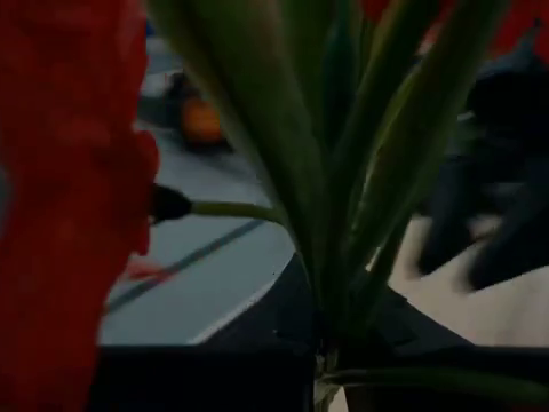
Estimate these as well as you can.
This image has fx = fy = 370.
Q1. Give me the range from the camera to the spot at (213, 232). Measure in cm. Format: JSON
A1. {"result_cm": 212.9}

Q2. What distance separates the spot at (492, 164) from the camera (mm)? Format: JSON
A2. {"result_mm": 213}

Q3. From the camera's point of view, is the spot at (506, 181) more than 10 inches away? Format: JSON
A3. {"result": false}

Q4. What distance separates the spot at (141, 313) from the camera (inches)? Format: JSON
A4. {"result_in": 64.9}

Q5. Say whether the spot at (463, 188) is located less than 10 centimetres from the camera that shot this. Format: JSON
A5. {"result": false}

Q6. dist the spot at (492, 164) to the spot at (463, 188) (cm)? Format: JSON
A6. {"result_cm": 2.2}

